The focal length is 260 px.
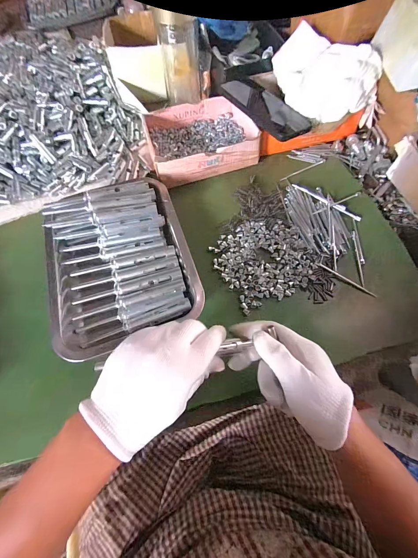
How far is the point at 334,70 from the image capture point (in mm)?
373

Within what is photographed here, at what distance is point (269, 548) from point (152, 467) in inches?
8.56

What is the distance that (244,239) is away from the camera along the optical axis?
1.267 feet

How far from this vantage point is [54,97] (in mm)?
481

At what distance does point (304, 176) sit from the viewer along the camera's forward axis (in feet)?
1.425

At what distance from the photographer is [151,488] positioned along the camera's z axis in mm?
377

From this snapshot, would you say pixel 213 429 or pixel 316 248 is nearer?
pixel 316 248

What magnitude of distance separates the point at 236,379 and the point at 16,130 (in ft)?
1.828

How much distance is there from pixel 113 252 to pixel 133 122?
30.3cm

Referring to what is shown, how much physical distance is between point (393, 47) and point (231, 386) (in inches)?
19.97

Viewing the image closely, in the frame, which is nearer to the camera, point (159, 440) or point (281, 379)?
point (281, 379)

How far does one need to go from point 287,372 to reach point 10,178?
535 mm

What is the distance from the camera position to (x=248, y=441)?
0.389 meters

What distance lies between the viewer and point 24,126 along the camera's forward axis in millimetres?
452

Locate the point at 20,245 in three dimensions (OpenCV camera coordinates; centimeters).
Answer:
(-30.0, -5.4, 41.0)

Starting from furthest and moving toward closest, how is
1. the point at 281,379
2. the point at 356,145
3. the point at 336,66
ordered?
the point at 356,145, the point at 336,66, the point at 281,379

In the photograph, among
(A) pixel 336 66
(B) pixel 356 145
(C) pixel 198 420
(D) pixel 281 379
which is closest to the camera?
(D) pixel 281 379

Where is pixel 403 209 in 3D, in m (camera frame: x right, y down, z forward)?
(0.302, -0.107, 0.398)

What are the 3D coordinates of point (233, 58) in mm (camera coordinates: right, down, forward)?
(45, -409, 477)

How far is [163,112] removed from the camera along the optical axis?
45.1 cm

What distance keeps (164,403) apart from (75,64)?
0.633 metres

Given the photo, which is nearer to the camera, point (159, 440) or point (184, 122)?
point (159, 440)

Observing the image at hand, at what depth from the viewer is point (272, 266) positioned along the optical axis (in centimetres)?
36.6
